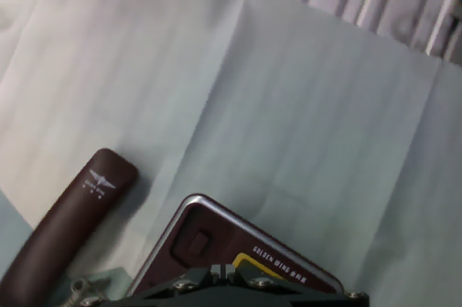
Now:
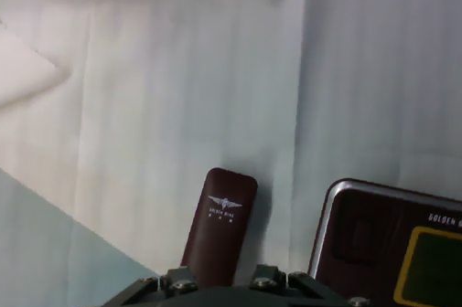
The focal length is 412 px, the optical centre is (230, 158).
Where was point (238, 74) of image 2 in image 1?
[158, 75]
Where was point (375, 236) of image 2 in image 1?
[208, 249]
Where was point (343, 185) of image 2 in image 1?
[199, 199]
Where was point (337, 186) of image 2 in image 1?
[192, 198]
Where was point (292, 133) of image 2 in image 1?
[185, 142]
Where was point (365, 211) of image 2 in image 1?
[206, 226]
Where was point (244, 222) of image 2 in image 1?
[111, 203]
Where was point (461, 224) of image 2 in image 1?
[277, 263]
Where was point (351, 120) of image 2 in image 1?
[239, 148]
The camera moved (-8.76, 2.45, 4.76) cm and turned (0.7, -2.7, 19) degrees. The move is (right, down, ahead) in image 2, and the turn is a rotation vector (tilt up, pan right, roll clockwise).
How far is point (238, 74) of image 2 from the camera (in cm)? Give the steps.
Match in image 1: (158, 75)
Lens distortion: small
With the camera's turn undone = (158, 75) rotated by (-0.7, 2.7, -19) degrees = (156, 105)
Disparity in x = 156 - 238 = -82 px
Pixels from centre = 156 - 230 = -74 px
Depth = (focal length * move right - pixels from centre * move ahead) / disparity = (412 * (-8.76) - (-74) * 4.76) / (-82) = (-3609.12 - (-352.24)) / (-82) = -3256.88 / (-82) = 39.7 cm
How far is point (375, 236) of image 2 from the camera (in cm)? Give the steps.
Match in image 1: (208, 249)
Lens distortion: small
With the camera's turn undone = (208, 249) rotated by (-0.7, 2.7, -19) degrees = (259, 253)
Disparity in x = 259 - 375 = -116 px
Pixels from centre = 259 - 230 = 29 px
Depth = (focal length * move right - pixels from centre * move ahead) / disparity = (412 * (-8.76) - 29 * 4.76) / (-116) = (-3609.12 - 138.04) / (-116) = -3747.16 / (-116) = 32.3 cm
